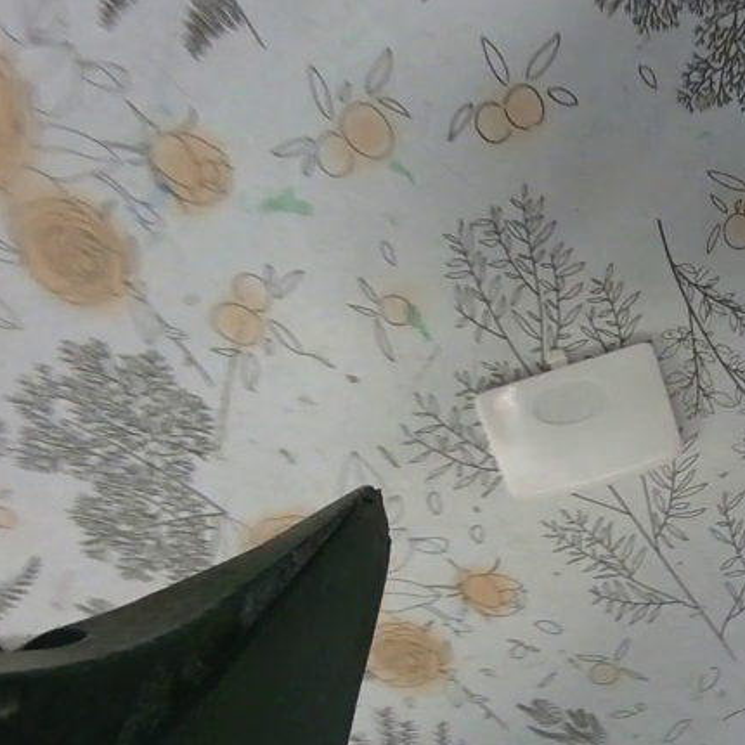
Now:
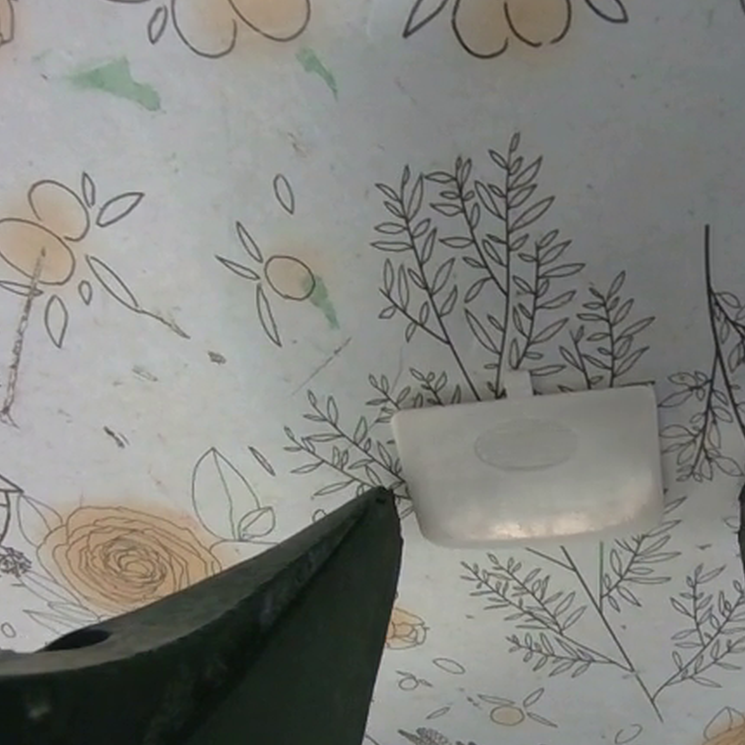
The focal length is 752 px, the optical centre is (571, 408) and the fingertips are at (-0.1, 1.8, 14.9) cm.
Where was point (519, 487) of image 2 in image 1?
[569, 440]
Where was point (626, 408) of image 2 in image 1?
[634, 362]
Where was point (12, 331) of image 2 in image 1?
[223, 384]
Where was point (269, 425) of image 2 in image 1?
[391, 425]
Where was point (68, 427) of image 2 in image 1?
[257, 453]
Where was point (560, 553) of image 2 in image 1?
[613, 498]
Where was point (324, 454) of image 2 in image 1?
[431, 443]
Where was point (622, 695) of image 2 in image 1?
[695, 636]
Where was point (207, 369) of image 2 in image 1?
[347, 389]
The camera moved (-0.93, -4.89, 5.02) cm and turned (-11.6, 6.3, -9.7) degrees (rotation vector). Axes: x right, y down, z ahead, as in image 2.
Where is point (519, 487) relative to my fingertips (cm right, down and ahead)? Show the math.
Same point in image 1: (569, 440)
Lens distortion: small
Corrected for the turn = (569, 440) rotated by (11.6, -6.3, 9.7) degrees = (493, 279)
Parallax in y = 279 - 487 = -208 px
Pixels from centre = 279 - 408 = -129 px
Depth = (focal length * move down - pixels from centre * move ahead) / parallax = (752 * (-4.89) - (-129) * 5.02) / (-208) = (-3677.28 - (-647.58)) / (-208) = -3029.7 / (-208) = 14.6 cm
Right of the camera = (x - centre x) * depth / focal length = (519 - 571) * 14.6 / 752 = -1.0 cm
Down from the camera = (y - centre y) * depth / focal length = (487 - 408) * 14.6 / 752 = 1.5 cm
From the fingertips = (right, down, depth) - fingertips = (-1.0, 1.5, 14.6) - (-0.1, 1.8, 14.9) = (-0.9, -0.3, -0.3) cm
Between the fingers? yes
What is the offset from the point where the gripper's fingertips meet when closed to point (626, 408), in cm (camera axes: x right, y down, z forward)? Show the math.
Same point in image 1: (634, 362)
Lens distortion: small
Corrected for the turn = (634, 362) rotated by (11.6, -6.3, 9.7) degrees = (572, 211)
Parallax in y = 211 - 408 = -197 px
Pixels from centre = 211 - 408 = -197 px
Depth = (focal length * move down - pixels from centre * move ahead) / parallax = (752 * (-4.89) - (-197) * 5.02) / (-197) = (-3677.28 - (-988.94)) / (-197) = -2688.34 / (-197) = 13.6 cm
Right of the camera = (x - centre x) * depth / focal length = (626 - 571) * 13.6 / 752 = 1.0 cm
Down from the camera = (y - centre y) * depth / focal length = (408 - 408) * 13.6 / 752 = 0.0 cm
From the fingertips = (right, down, depth) - fingertips = (1.0, 0.0, 13.6) - (-0.1, 1.8, 14.9) = (1.1, -1.8, -1.3) cm
Between the fingers? no
